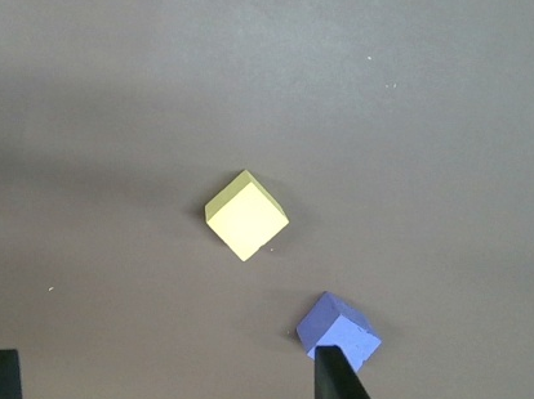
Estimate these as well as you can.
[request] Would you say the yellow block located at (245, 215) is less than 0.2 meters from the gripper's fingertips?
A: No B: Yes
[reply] A
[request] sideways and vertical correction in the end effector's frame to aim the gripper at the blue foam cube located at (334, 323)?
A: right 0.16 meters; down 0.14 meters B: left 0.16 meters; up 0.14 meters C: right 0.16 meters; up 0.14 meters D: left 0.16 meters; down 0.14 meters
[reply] A
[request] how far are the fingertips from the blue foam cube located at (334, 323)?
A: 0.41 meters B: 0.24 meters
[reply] A
